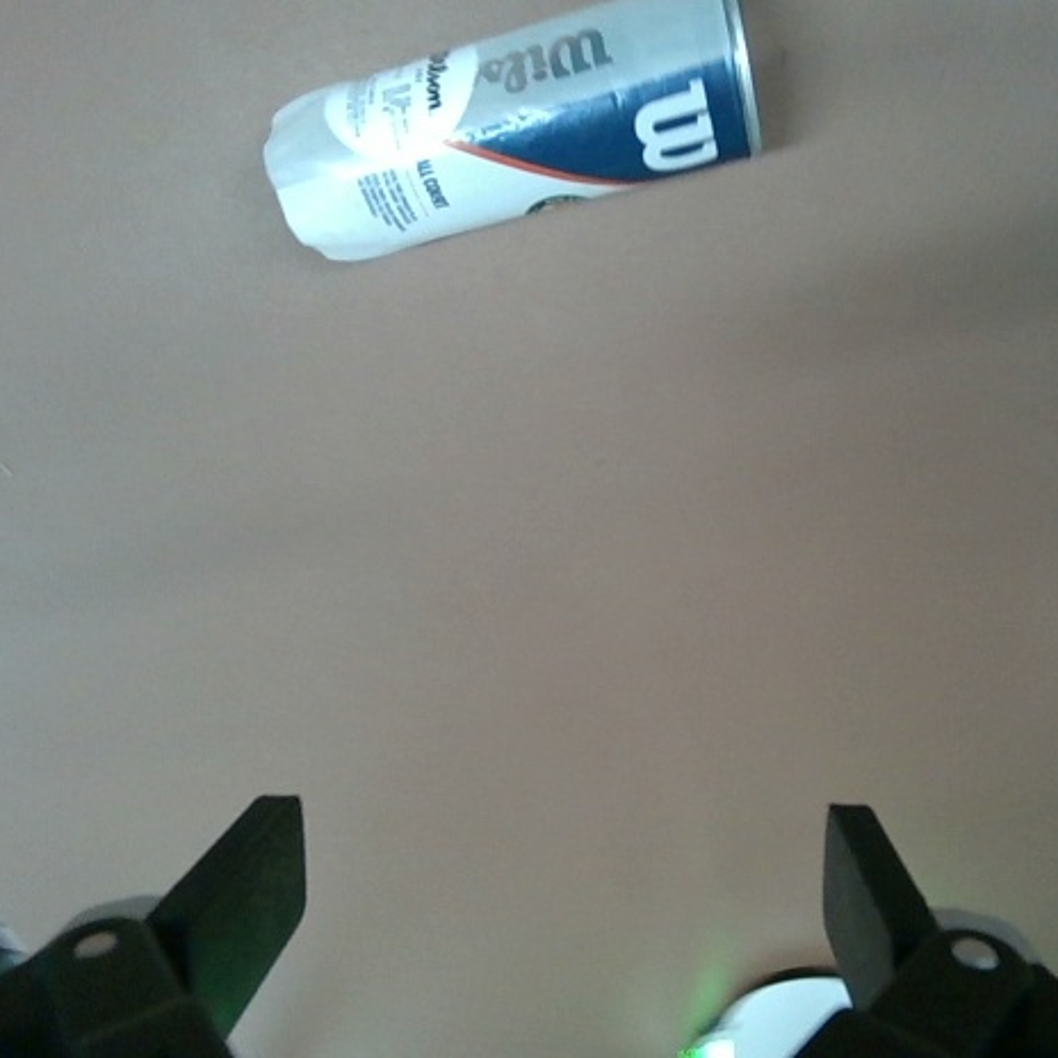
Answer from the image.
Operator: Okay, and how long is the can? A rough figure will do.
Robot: 21 centimetres
